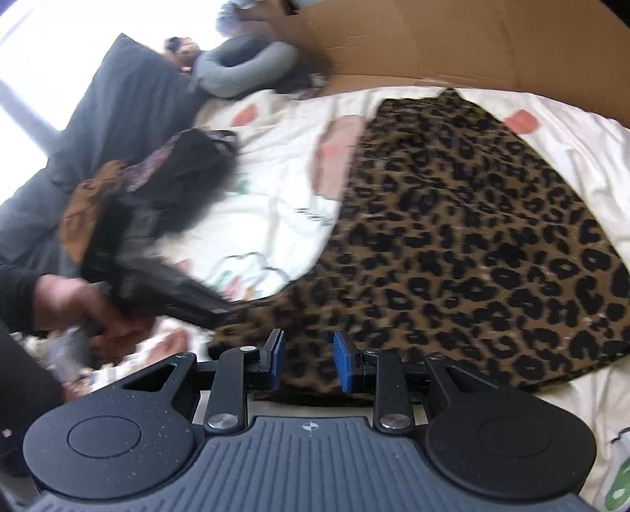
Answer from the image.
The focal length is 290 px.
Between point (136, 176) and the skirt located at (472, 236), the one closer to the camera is the skirt located at (472, 236).
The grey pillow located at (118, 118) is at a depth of 23.3 in.
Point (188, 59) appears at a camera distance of 26.4 in.
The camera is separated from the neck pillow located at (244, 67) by 24.2 in.
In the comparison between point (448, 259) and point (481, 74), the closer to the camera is point (448, 259).
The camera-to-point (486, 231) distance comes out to 9.1 in.
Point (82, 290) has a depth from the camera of 7.3 in.
